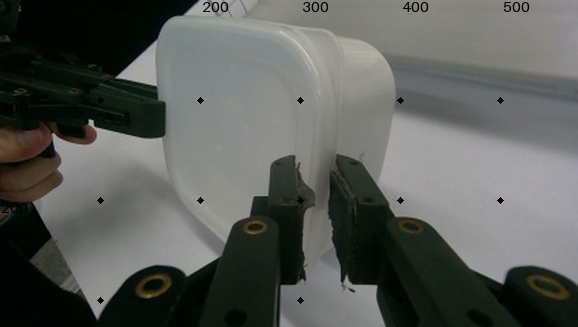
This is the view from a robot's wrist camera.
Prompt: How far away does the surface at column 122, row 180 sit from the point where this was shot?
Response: Approximately 30.5 cm

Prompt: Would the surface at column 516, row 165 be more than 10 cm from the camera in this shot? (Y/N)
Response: Y

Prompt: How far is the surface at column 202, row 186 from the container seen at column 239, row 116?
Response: Approximately 6.2 cm

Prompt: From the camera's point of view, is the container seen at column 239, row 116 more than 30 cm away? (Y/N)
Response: N

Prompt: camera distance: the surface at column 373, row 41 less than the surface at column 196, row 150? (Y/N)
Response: N

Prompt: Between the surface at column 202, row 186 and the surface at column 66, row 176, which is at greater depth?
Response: The surface at column 66, row 176

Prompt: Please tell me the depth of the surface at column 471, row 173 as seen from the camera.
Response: Approximately 18.3 cm

